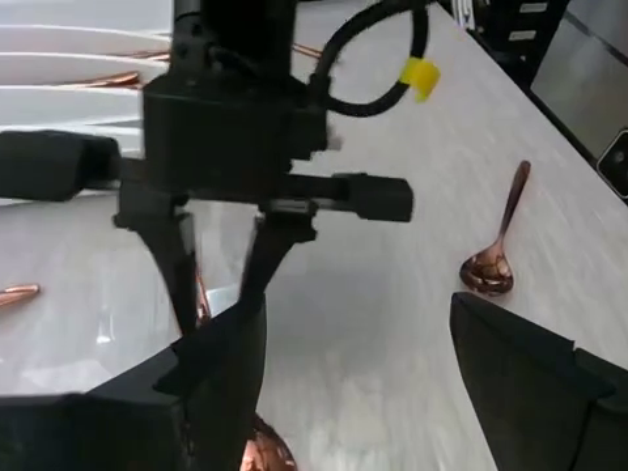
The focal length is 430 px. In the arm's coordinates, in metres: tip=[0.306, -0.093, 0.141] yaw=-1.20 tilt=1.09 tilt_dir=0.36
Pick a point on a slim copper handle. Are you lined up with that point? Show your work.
Slim copper handle: pixel (13, 295)
Where the gripper would land, going straight down: (344, 466)
Gap right in the image ~ -0.214 m
Gap up in the image ~ 0.098 m
Image right, in the arm's axes = (cos(yaw), sin(yaw)) = (cos(-1.20), sin(-1.20)) = (0.362, -0.932)
Image up, in the arm's axes = (-sin(yaw), cos(yaw)) = (0.932, 0.362)
Move = gap right * image right + gap up * image up = -0.214 * (0.362, -0.932) + 0.098 * (0.932, 0.362) = (0.014, 0.235) m
New position = tip + move = (0.306, -0.093) + (0.014, 0.235) = (0.320, 0.142) m
Distance to move = sqrt(0.014**2 + 0.235**2) = 0.235 m
Lined up (within 0.02 m)? 0.235 >= 0.02, so no
